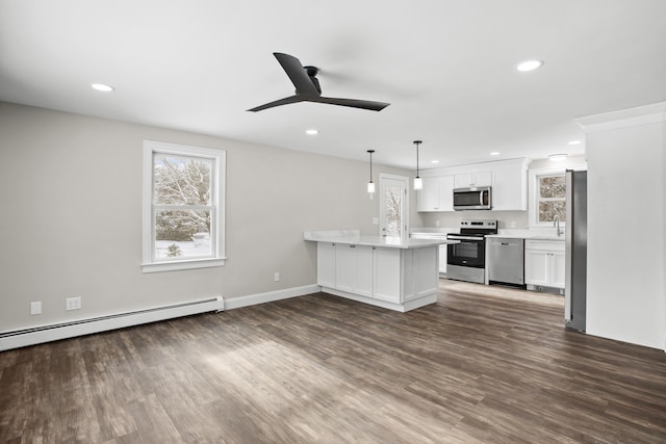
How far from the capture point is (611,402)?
2.18 m

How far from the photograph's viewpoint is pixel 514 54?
2191 millimetres

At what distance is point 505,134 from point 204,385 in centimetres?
433

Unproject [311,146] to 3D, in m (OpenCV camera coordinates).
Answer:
(-0.32, -1.14, 4.98)

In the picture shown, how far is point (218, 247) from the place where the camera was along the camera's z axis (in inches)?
175

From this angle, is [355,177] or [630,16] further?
[355,177]

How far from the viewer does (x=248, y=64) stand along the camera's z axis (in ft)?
7.79

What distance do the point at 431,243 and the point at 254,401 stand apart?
9.44ft

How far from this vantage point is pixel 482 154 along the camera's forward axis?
5570 mm

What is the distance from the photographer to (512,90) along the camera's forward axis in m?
2.81

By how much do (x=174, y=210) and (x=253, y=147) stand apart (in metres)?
1.40

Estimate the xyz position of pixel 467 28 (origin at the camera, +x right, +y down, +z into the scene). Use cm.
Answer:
(77, -111, 190)

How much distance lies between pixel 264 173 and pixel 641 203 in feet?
14.3

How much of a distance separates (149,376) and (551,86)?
155 inches

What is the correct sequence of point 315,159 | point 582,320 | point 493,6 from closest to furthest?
point 493,6 < point 582,320 < point 315,159

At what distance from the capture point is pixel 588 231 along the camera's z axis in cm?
353

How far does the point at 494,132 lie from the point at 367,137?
1.59m

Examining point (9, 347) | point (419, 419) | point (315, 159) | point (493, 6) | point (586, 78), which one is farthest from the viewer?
point (315, 159)

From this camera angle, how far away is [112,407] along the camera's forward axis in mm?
2141

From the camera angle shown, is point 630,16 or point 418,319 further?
point 418,319

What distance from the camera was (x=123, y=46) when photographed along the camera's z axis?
2.12 meters

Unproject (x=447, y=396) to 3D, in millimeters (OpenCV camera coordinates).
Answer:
(780, 1185, 2250)

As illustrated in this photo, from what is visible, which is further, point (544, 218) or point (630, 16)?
point (544, 218)
